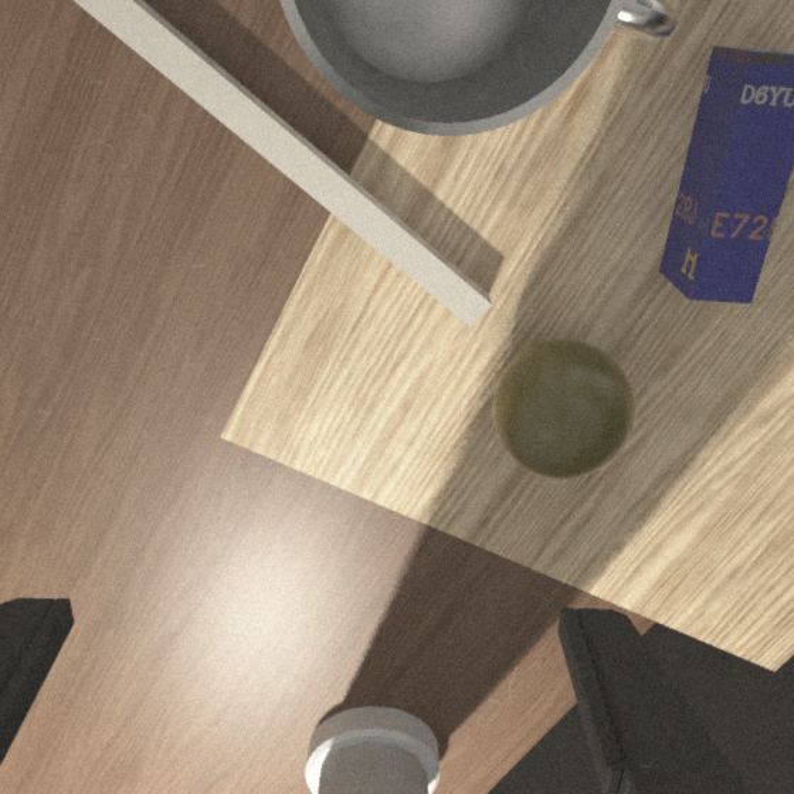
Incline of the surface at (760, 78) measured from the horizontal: 0 deg
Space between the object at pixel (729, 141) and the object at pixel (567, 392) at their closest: 4.2 cm
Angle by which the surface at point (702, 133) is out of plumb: 0 deg
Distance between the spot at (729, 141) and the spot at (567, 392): 11.9 cm
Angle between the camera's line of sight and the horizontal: 62 deg
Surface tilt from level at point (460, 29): 0 deg
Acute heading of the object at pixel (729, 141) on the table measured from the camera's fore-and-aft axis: 6 deg
